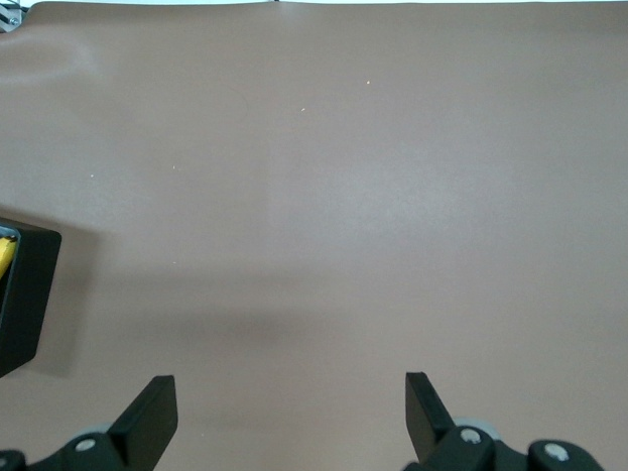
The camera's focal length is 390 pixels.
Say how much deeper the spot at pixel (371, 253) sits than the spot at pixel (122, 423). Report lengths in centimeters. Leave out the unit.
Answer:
51.1
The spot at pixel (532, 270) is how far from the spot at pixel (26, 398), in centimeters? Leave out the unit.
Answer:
86.6
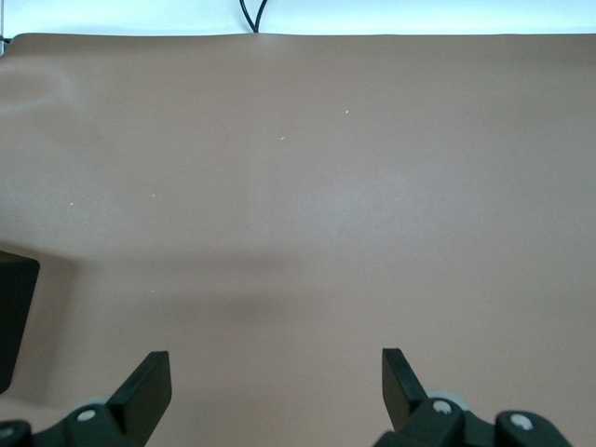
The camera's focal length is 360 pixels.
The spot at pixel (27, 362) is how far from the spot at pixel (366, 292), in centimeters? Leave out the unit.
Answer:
57.3
